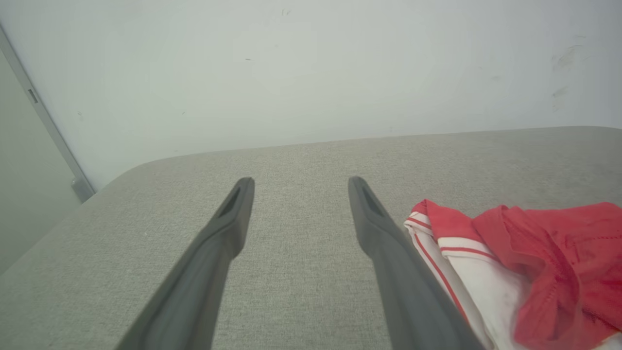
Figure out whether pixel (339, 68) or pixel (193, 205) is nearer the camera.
Pixel (193, 205)
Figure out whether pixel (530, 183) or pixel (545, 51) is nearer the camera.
Pixel (530, 183)
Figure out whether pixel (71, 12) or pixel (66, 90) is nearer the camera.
Pixel (71, 12)
